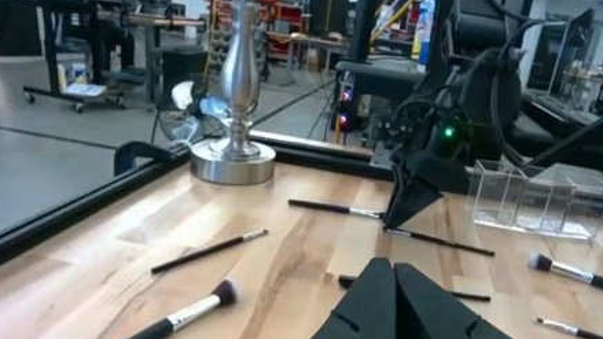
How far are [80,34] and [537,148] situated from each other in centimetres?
365.5

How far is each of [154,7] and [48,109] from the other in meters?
1.239

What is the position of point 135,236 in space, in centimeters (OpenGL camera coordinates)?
(-14.4, -6.0, -40.6)

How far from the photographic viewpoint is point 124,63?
12.577ft

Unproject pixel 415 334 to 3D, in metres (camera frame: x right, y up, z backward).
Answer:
(0.020, -0.029, -0.076)

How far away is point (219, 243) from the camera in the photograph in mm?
406

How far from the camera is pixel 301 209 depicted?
1.584 ft

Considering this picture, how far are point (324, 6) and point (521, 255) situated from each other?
3524 mm

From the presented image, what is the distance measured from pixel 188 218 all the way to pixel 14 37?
417.7 cm

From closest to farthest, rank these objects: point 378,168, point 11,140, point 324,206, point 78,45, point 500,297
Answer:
1. point 500,297
2. point 324,206
3. point 378,168
4. point 11,140
5. point 78,45

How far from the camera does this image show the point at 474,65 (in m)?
0.427

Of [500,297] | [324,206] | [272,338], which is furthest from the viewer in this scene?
[324,206]

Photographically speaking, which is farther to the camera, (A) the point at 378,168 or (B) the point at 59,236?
(A) the point at 378,168

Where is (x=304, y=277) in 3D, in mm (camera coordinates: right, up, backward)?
(3, -91, -368)

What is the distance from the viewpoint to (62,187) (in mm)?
2170

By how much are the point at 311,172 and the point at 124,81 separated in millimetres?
3475

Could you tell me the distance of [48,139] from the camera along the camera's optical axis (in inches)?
106.73

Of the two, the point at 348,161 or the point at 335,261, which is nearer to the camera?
the point at 335,261

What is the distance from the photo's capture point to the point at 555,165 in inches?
22.54

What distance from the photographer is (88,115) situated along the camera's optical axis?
3160mm

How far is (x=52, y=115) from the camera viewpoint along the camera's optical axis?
3.085m

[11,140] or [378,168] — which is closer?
[378,168]

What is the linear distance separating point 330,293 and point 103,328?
0.526 ft
